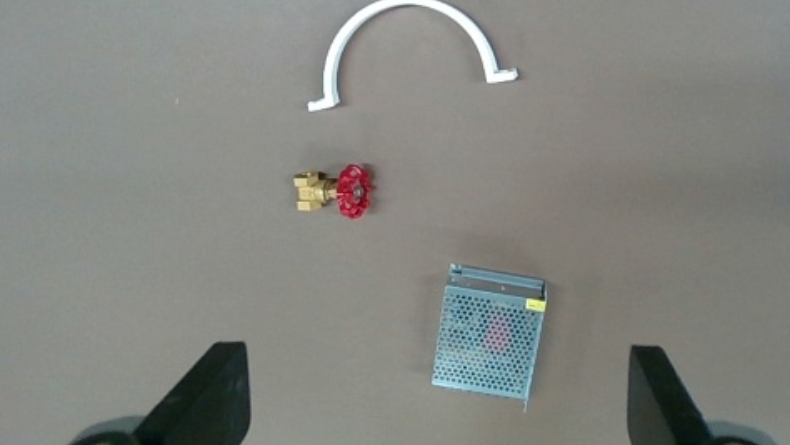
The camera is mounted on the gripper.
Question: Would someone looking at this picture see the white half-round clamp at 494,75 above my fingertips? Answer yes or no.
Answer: Yes.

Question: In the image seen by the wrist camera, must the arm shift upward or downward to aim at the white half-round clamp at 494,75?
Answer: up

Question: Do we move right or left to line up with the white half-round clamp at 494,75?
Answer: right

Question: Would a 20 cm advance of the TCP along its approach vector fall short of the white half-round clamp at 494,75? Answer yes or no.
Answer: Yes.

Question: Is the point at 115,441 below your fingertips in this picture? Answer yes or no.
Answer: Yes.

